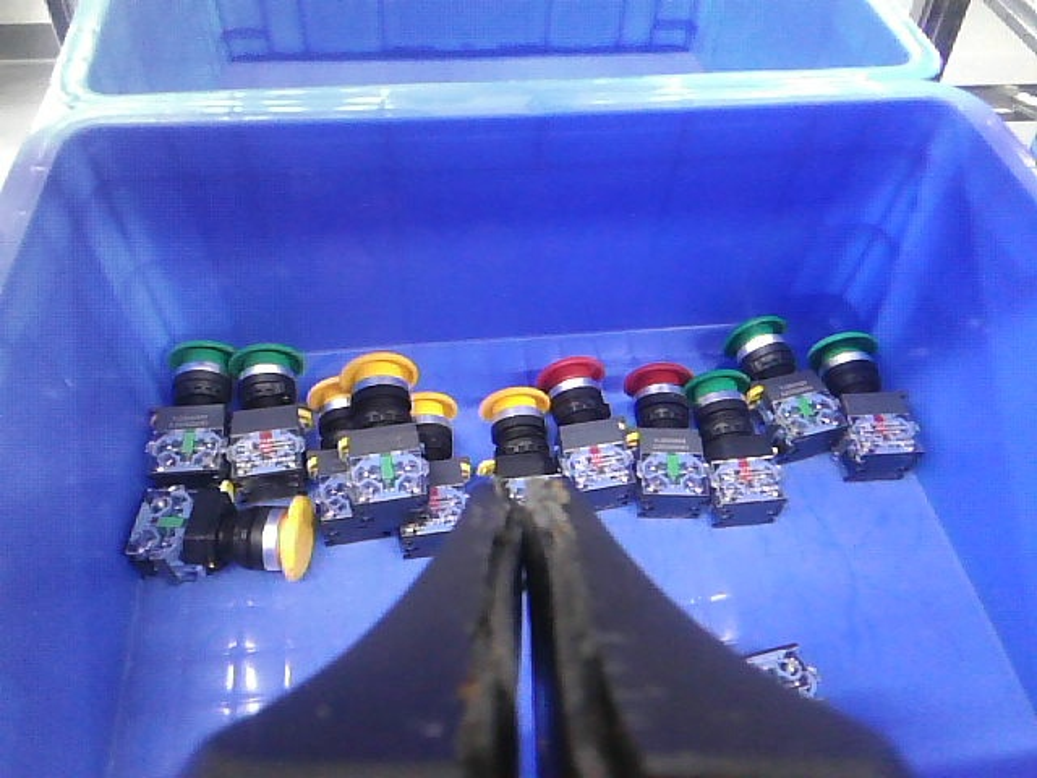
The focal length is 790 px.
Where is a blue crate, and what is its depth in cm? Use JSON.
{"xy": [188, 52], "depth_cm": 53.6}
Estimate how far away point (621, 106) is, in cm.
36.3
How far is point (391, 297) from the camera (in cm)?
43.4
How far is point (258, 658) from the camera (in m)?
0.355
